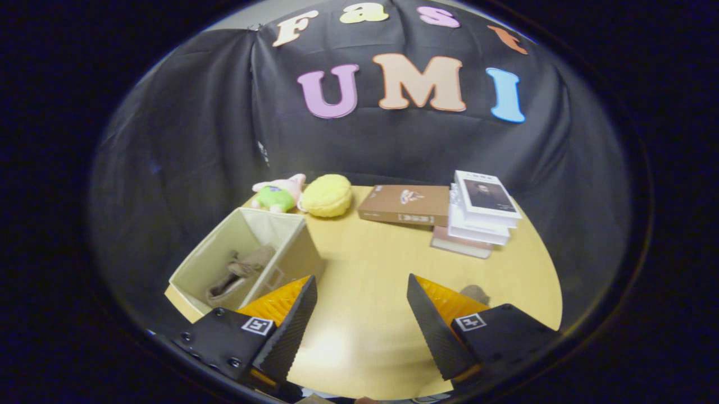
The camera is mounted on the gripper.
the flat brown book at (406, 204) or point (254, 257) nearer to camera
Point (254, 257) is nearer.
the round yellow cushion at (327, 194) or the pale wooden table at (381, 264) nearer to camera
The pale wooden table is nearer.
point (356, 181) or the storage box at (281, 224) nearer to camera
The storage box at (281, 224) is nearer.
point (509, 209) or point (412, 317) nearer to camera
Point (412, 317) is nearer.
